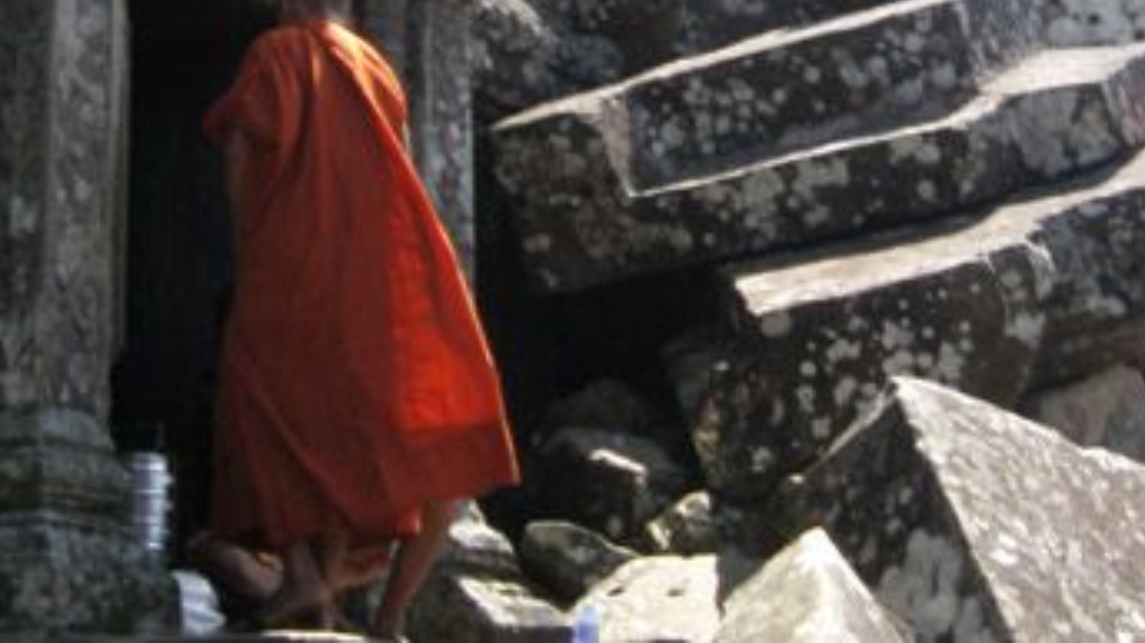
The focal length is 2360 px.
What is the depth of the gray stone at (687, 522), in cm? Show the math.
Edges: (644, 527), (720, 527)
True size ≈ 23.4 cm
Size in the image = 720 − 644 = 76 px
Depth = focal length × true size / size in the image = 2360 × 23.4 / 76 = 726.6 cm
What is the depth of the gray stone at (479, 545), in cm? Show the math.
Edges: (437, 568), (520, 568)
True size ≈ 22.4 cm
Size in the image = 520 − 437 = 83 px
Depth = focal length × true size / size in the image = 2360 × 22.4 / 83 = 636.9 cm
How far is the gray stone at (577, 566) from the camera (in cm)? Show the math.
Edges: (523, 526), (615, 571)
True size ≈ 30.2 cm
Size in the image = √((615 − 523)² + (571 − 526)²) = 102 px
Depth = focal length × true size / size in the image = 2360 × 30.2 / 102 = 698.7 cm
